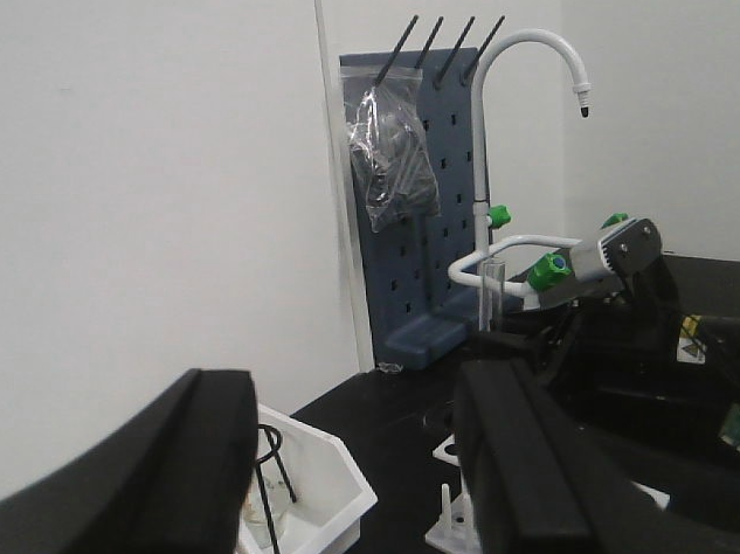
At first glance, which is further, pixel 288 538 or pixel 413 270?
pixel 413 270

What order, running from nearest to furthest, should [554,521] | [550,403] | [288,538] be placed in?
[554,521] → [550,403] → [288,538]

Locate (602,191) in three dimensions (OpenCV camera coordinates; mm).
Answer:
(616, -228, 1528)

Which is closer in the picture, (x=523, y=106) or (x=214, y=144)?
(x=214, y=144)

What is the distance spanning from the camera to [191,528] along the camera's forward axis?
7.6cm

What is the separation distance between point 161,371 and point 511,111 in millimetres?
985

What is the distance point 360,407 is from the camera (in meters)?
0.940

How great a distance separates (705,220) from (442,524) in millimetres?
1120

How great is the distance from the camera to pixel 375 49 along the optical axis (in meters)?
0.969

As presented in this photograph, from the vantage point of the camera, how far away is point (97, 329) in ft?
2.253

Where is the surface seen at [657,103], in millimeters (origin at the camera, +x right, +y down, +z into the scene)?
(687, -416, 1376)

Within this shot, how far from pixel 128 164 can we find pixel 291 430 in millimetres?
380

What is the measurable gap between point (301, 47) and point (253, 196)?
0.243 m

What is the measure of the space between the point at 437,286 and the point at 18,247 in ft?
2.472

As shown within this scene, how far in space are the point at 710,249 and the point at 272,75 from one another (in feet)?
3.798

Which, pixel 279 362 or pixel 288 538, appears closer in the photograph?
pixel 288 538

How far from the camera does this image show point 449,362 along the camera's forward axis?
3.440ft

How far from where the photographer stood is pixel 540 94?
1.433 metres

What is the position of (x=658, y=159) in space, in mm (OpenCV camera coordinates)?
(708, -289, 1418)

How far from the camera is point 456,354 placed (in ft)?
3.518

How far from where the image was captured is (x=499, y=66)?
1.276 m

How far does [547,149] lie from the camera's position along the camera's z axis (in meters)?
1.499

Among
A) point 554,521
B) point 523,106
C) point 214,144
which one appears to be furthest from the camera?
point 523,106
